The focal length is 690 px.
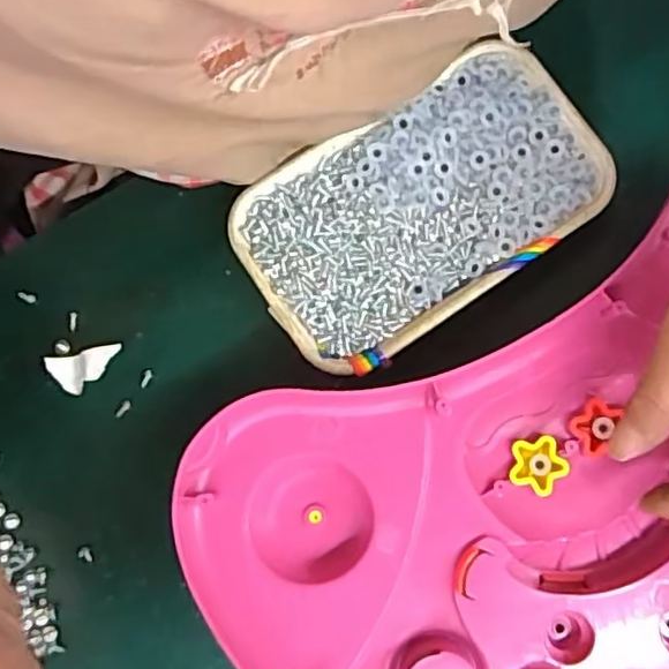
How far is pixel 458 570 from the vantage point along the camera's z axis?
29.2 centimetres

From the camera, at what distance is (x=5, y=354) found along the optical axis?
0.368m

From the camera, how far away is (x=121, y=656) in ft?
1.069

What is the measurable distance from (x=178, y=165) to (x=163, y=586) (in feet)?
0.639

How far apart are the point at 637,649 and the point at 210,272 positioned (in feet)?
0.878

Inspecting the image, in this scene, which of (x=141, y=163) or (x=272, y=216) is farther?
(x=272, y=216)

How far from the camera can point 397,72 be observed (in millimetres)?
303

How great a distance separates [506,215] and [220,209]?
0.481ft

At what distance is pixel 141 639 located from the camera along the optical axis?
1.078 ft

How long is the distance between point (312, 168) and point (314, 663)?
0.752 ft

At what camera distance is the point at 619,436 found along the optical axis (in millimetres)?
266

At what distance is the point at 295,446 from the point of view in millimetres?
311

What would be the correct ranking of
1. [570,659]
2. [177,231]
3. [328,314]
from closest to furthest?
[570,659]
[328,314]
[177,231]

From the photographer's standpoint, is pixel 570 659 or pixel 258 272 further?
pixel 258 272

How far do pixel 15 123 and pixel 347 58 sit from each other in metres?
0.122

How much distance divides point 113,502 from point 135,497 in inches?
0.41

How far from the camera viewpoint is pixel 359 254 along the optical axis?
1.119 feet

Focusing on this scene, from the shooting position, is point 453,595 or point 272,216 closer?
point 453,595

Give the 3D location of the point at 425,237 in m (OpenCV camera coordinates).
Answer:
(0.046, -0.047, 0.339)

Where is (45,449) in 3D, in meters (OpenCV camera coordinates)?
(-0.139, 0.057, 0.354)

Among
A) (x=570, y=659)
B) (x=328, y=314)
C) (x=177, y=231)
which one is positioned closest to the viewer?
(x=570, y=659)

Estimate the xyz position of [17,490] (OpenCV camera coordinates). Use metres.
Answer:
(-0.151, 0.076, 0.350)

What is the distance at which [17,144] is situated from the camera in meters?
0.258
